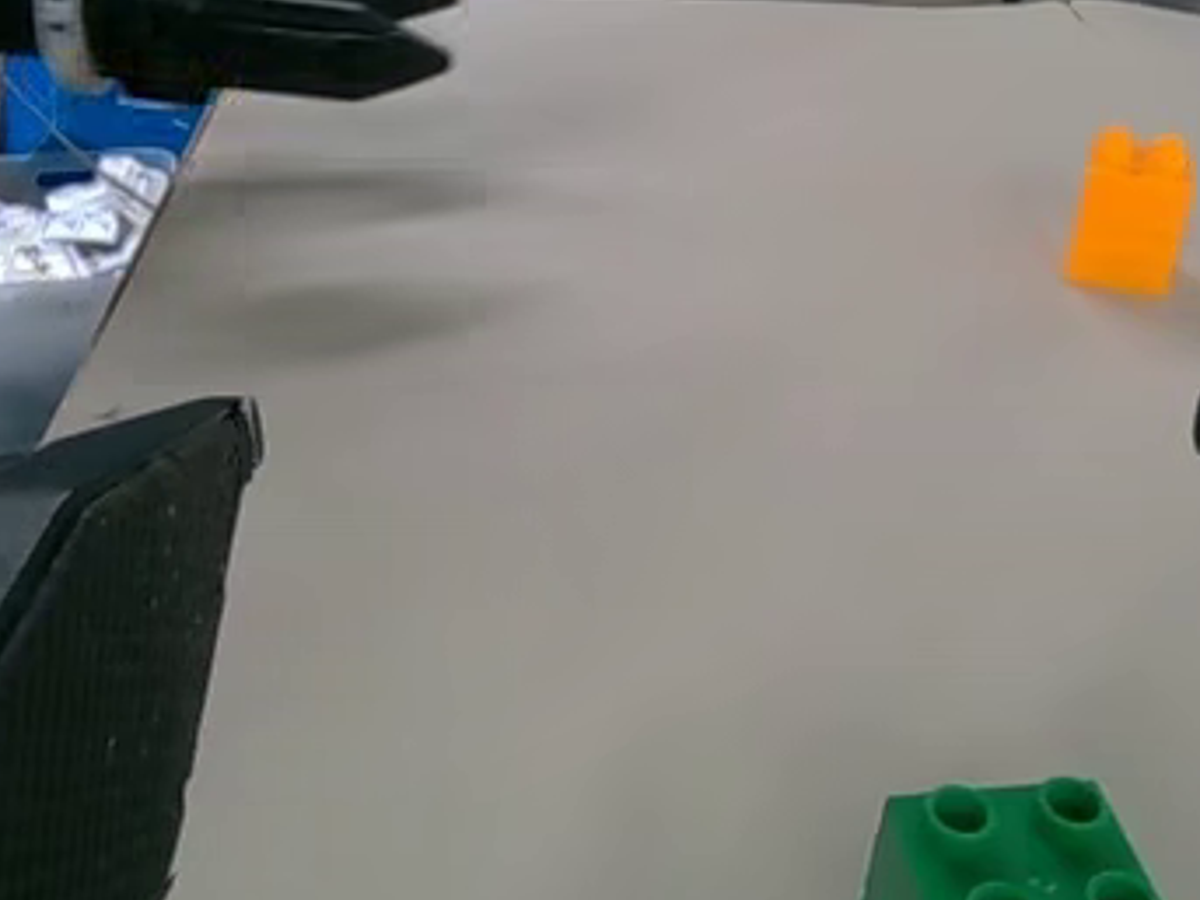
To push the yellow-orange cube at x=1138, y=187 off the nearer of the photo's left and right edges, which side of it do I poke, right or left? left
Sliding the yellow-orange cube at x=1138, y=187 straight sideways out of the frame, which way is the shorter trip, right or left? right
